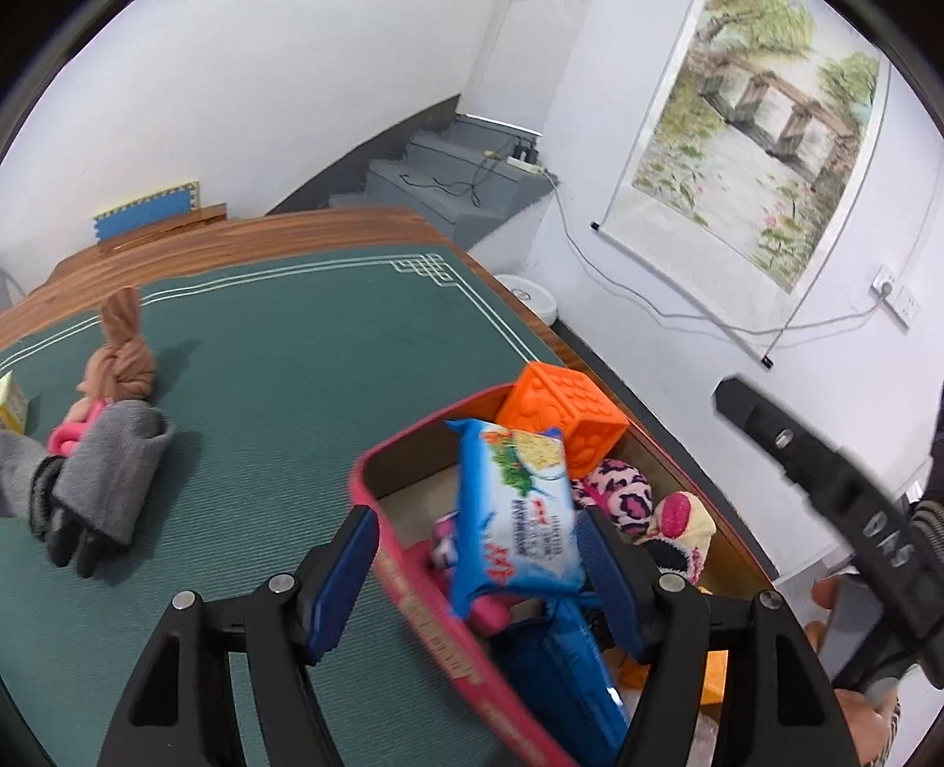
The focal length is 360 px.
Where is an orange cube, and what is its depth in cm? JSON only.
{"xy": [567, 419], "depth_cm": 19.0}
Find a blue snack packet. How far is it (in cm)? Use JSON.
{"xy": [520, 520], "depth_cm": 12.9}
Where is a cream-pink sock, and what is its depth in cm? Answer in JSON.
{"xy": [679, 520], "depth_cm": 17.6}
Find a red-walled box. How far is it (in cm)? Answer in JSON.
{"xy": [407, 584], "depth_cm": 13.7}
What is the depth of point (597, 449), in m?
0.216
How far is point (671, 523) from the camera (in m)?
0.179
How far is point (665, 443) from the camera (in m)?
1.206
